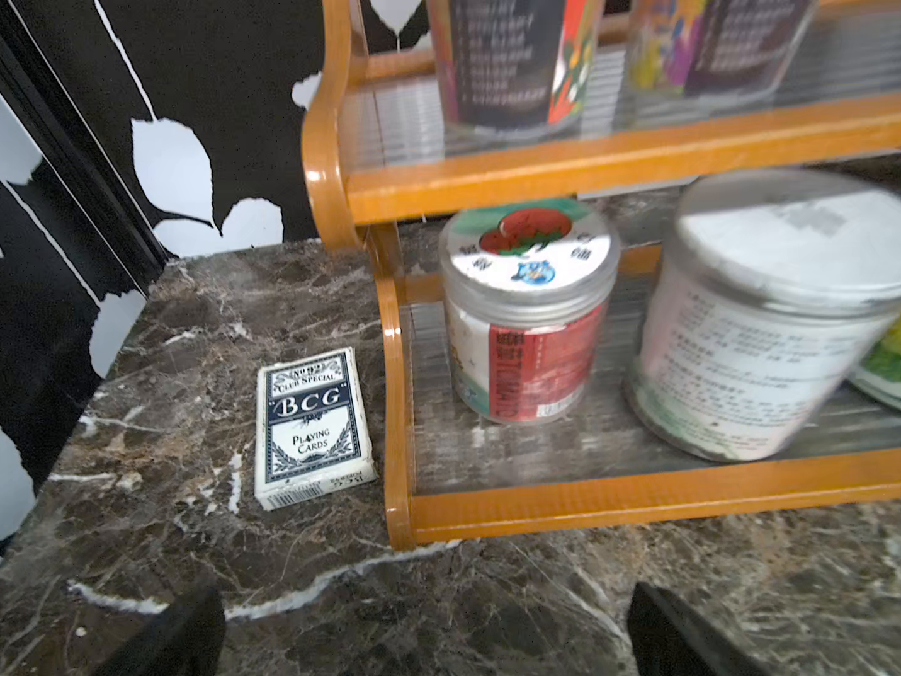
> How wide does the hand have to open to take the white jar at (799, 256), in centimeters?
9 cm
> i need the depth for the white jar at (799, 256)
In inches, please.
6 in
